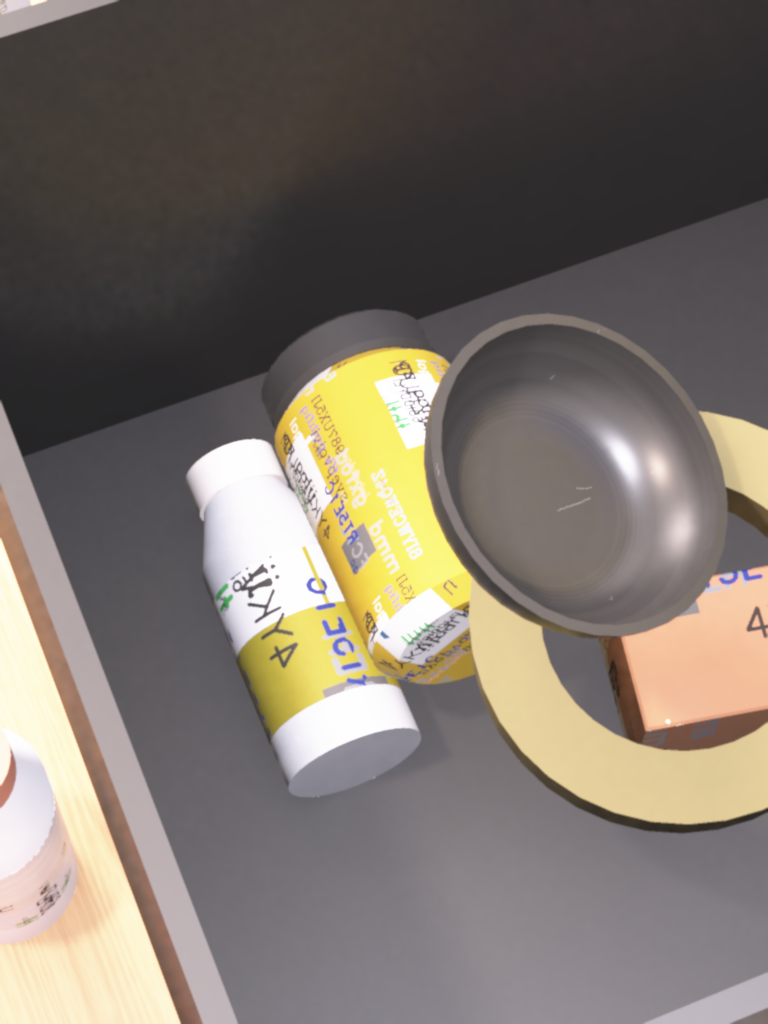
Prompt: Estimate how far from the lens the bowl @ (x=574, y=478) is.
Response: It's 0.643m away.

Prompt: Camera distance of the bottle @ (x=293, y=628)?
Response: Roughly 0.710m.

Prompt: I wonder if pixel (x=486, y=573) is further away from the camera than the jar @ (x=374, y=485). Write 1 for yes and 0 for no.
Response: 0

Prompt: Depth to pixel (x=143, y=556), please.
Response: Depth: 0.768m.

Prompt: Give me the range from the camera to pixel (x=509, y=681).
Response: 0.638m or so.

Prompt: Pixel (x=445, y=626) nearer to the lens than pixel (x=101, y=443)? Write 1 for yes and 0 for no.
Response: 1

